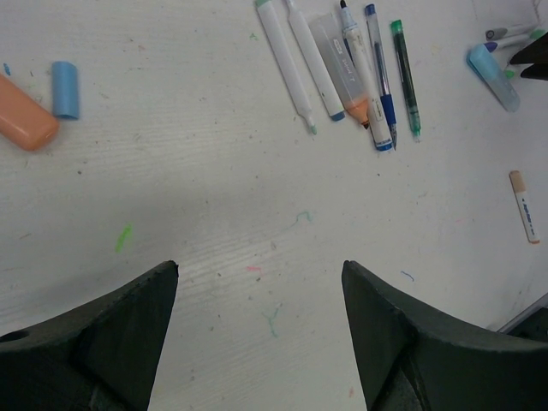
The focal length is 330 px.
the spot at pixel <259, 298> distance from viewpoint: 264 mm
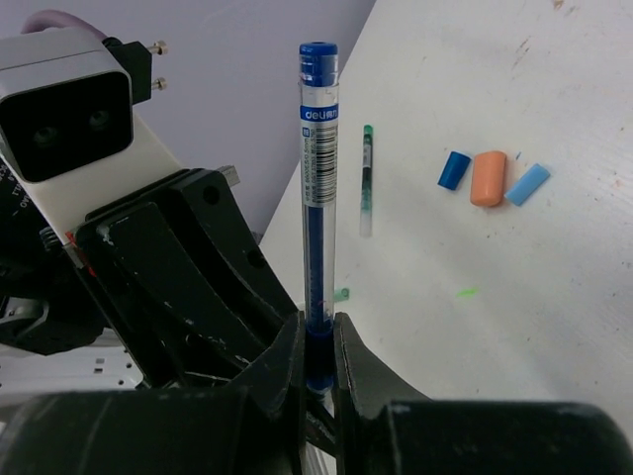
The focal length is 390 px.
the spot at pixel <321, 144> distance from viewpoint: 94 mm
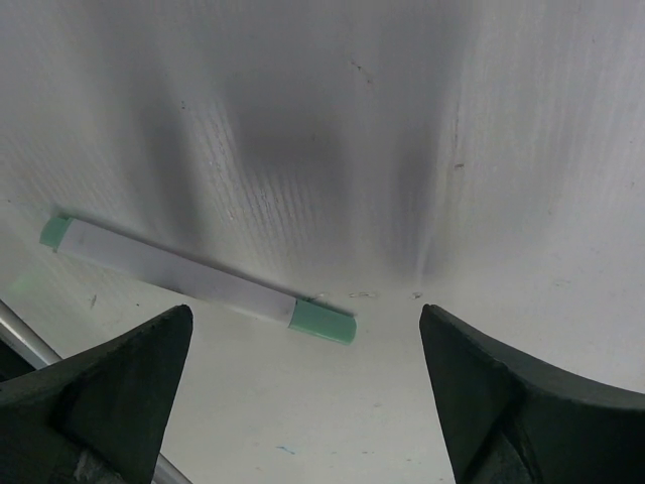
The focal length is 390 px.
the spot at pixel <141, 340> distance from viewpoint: 107 mm
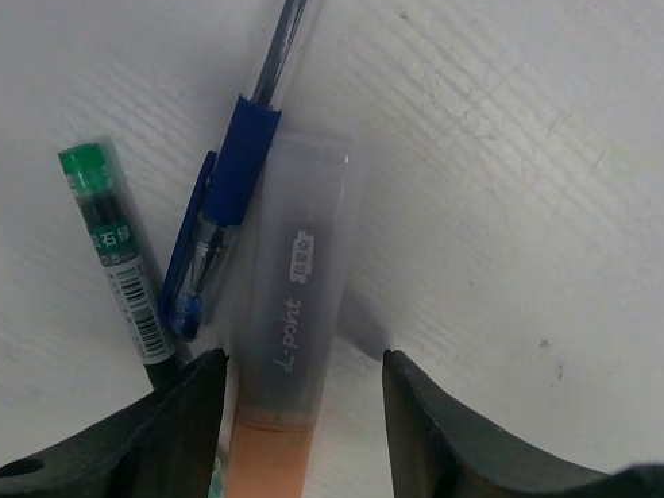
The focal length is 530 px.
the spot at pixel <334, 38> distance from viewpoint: 121 mm
